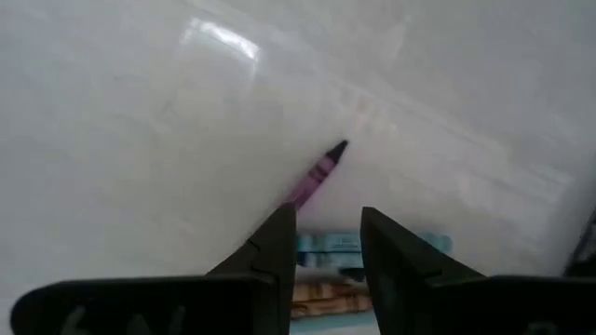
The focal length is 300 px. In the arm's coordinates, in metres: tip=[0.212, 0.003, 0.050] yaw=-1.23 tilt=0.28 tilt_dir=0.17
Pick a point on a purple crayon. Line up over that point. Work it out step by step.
Purple crayon: at (321, 169)
Spot straight below the gripper: (318, 195)
Error right in the image ≈ 0.002 m
Error up in the image ≈ 0.013 m
Image right, in the arm's axes = (cos(yaw), sin(yaw)) = (cos(-1.23), sin(-1.23)) = (0.334, -0.942)
Image up, in the arm's axes = (-sin(yaw), cos(yaw)) = (0.942, 0.334)
Move = error right * image right + error up * image up = 0.002 * (0.334, -0.942) + 0.013 * (0.942, 0.334) = (0.013, 0.002) m
Goal = tip + move = (0.212, 0.003) + (0.013, 0.002) = (0.225, 0.005) m
Length of the move = sqrt(0.013^2 + 0.002^2) = 0.013 m
Lined up before moving (within 0.02 m)? 0.013 < 0.02, so yes
